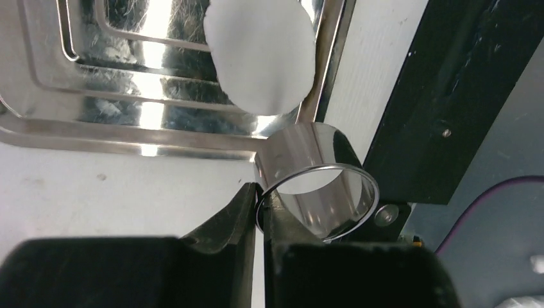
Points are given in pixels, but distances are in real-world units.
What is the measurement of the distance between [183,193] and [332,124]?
5.96 inches

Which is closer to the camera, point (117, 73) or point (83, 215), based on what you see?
point (117, 73)

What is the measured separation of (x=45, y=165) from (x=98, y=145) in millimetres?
45

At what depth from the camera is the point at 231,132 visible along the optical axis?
0.239 m

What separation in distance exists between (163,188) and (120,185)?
3.5 centimetres

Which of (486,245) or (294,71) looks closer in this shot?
(294,71)

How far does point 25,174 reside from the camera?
218 millimetres

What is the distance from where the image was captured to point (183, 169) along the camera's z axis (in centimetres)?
24.5

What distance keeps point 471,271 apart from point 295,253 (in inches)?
20.09

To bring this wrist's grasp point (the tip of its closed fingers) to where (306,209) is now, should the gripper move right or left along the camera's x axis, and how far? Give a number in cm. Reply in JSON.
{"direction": "right", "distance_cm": 2.6}

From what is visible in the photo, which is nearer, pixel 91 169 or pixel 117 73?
pixel 117 73

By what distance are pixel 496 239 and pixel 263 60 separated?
41.3 centimetres

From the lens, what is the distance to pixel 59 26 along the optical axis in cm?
18.1

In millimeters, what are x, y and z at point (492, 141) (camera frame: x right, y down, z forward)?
(247, -18, 305)

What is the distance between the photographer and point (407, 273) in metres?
0.031

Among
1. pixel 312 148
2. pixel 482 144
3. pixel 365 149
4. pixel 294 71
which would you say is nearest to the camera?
pixel 312 148

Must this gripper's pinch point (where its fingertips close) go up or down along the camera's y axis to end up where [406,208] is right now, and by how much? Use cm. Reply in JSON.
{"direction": "down", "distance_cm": 4.3}

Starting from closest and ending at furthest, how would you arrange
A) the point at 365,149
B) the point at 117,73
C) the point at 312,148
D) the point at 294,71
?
the point at 312,148 < the point at 117,73 < the point at 294,71 < the point at 365,149

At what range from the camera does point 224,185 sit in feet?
0.857

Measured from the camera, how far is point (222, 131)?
0.777 ft

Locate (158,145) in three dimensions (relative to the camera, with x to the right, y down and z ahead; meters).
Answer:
(-0.093, -0.010, 0.231)

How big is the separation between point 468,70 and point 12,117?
0.382m

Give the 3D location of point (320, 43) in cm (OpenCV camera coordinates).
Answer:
(4.0, -9.1, 22.1)

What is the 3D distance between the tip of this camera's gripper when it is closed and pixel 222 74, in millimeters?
108

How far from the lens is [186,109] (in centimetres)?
22.2

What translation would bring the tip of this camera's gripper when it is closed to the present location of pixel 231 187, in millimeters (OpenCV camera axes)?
(-32, 11, 114)

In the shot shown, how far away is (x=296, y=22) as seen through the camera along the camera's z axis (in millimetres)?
210
